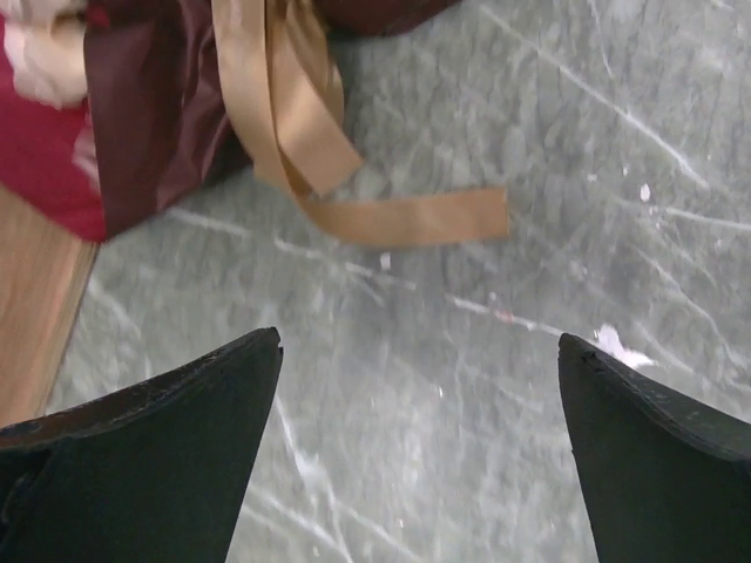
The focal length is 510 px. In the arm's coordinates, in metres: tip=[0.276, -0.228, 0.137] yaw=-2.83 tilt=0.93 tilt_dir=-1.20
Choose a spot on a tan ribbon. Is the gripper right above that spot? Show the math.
Tan ribbon: at (282, 81)
Where the gripper would land: (444, 326)
Gap right in the image ≈ -0.065 m
Gap up in the image ≈ 0.105 m
Image right, in the arm's axes = (cos(yaw), sin(yaw)) = (cos(-2.83), sin(-2.83)) = (-0.952, -0.307)
Image up, in the arm's axes = (-sin(yaw), cos(yaw)) = (0.307, -0.952)
Move = gap right × image right + gap up × image up = -0.065 × (-0.952, -0.307) + 0.105 × (0.307, -0.952) = (0.094, -0.080) m
New position = tip + move = (0.276, -0.228) + (0.094, -0.080) = (0.370, -0.308) m
Length of the move = √(0.094² + (-0.080)²) = 0.123 m
Lined up (within 0.02 m)? 0.123 ≥ 0.02, so no
